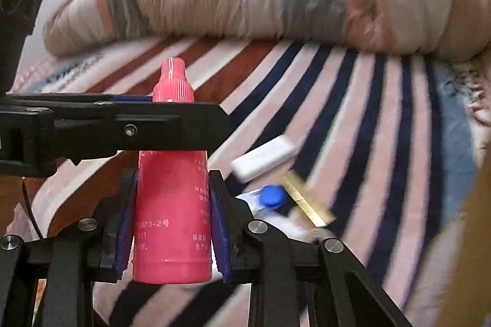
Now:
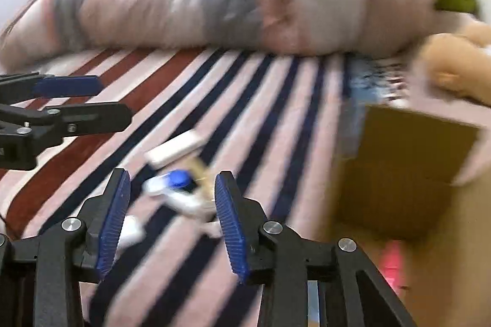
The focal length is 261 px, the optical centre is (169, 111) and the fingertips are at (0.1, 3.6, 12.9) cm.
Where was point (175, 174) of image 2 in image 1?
[268, 191]
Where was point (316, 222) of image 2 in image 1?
[419, 252]
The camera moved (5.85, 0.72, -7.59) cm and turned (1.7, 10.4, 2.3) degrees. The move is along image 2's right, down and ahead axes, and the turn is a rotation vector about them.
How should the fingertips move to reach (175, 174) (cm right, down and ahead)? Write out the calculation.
Same point in image 1: (268, 191)
Lens distortion: too large to triangulate
Depth by eye: about 36.4 cm
Right of the camera: about 1.0 cm
Down from the camera: about 9.0 cm
From the fingertips = (right, down, depth) - fingertips = (1.0, 9.0, 36.4) - (0.1, 3.6, 12.9) = (0.9, 5.4, 23.5) cm
Between the fingers? no
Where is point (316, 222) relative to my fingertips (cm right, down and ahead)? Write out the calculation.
Same point in image 1: (419, 252)
Lens distortion: too large to triangulate
Depth by eye: about 25.8 cm
Right of the camera: about 17.9 cm
Down from the camera: about 13.6 cm
From the fingertips = (right, down, depth) - fingertips = (17.9, 13.6, 25.8) - (0.1, 3.6, 12.9) = (17.8, 10.0, 12.9) cm
Between the fingers? no
